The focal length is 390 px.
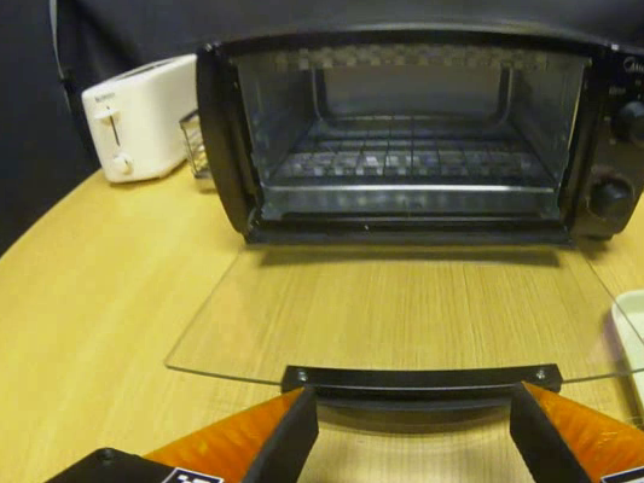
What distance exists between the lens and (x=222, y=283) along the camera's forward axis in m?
0.313

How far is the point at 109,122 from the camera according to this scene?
426 millimetres

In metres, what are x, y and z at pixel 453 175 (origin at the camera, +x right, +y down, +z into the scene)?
(0.112, -0.065, 0.314)

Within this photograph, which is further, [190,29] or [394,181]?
[190,29]

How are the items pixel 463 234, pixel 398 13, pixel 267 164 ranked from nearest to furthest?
pixel 463 234
pixel 267 164
pixel 398 13

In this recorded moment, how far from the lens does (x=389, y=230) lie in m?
0.295

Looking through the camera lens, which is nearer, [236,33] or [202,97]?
[202,97]

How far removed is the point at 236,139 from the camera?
0.919ft

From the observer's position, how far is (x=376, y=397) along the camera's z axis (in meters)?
0.173

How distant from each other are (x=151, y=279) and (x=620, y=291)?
0.396 metres

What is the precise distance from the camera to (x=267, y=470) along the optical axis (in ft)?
0.304

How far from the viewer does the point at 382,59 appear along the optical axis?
216mm

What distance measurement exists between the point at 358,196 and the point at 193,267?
0.163 meters

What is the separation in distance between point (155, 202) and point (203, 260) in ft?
0.546

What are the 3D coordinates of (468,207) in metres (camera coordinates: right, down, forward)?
(0.116, -0.032, 0.292)

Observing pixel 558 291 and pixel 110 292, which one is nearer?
pixel 558 291

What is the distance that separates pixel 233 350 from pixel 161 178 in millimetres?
351

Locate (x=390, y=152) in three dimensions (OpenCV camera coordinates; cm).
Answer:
(6.6, -10.0, 36.9)

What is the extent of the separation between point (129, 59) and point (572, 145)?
80.9 cm

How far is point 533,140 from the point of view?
1.002 ft

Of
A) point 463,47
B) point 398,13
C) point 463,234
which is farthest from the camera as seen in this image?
point 398,13

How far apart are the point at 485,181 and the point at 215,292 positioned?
244 mm

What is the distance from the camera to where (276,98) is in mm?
323
